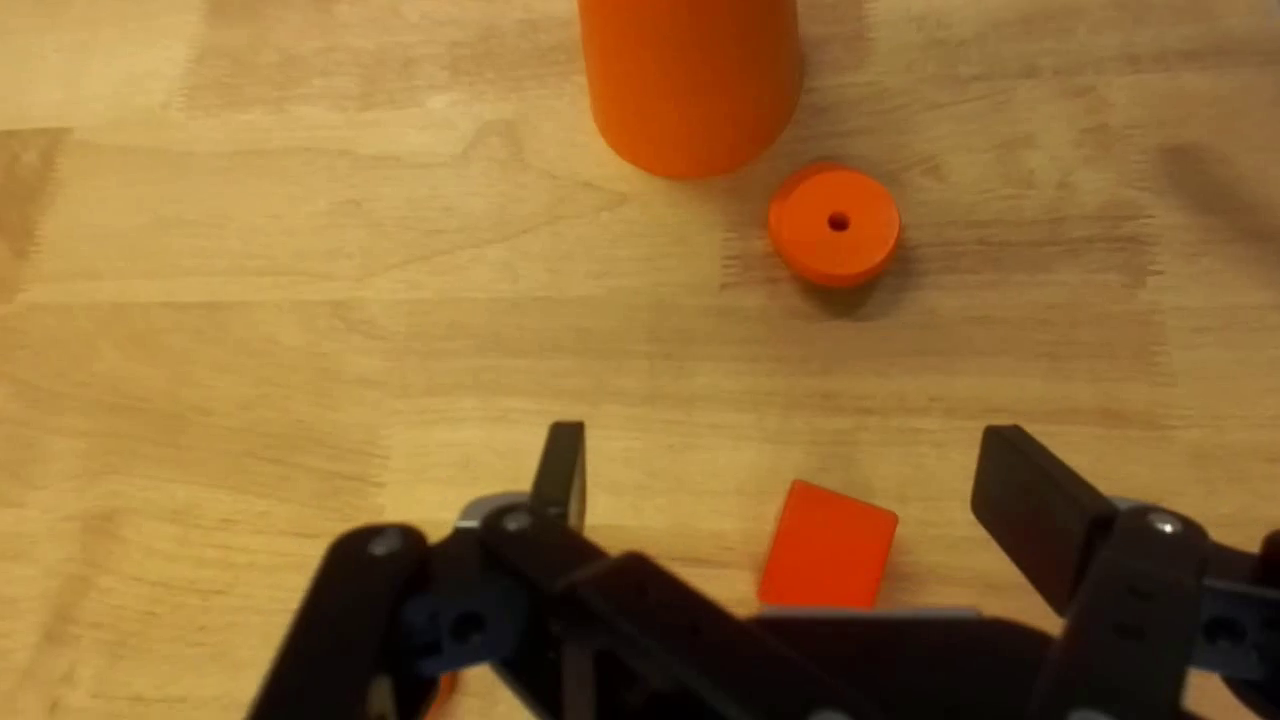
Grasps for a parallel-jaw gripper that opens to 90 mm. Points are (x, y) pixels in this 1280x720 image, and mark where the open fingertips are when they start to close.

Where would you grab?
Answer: [[772, 330], [882, 158]]

